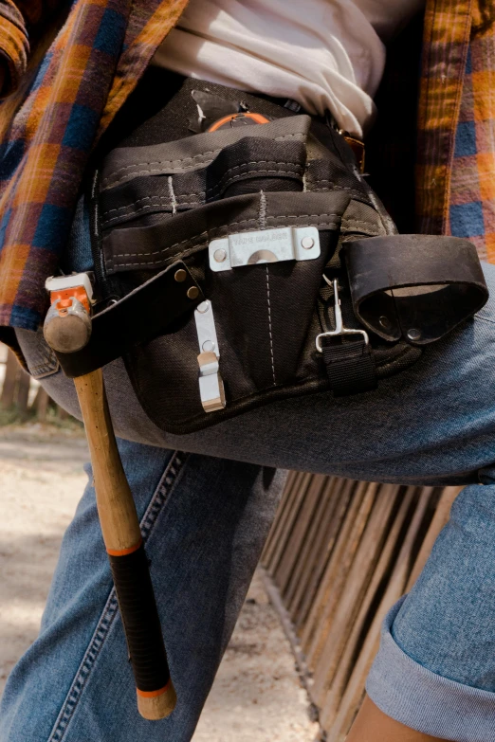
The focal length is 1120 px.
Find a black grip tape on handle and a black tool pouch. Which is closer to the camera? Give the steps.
Black grip tape on handle: at (140, 620), depth ~ 83.1 cm
Black tool pouch: at (260, 275), depth ~ 75.1 cm
Comparison: 75.1 < 83.1
Answer: black tool pouch
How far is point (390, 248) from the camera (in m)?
0.743
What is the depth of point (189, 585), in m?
0.988
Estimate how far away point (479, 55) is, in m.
0.923
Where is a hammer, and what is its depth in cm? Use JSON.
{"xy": [112, 504], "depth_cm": 80.8}
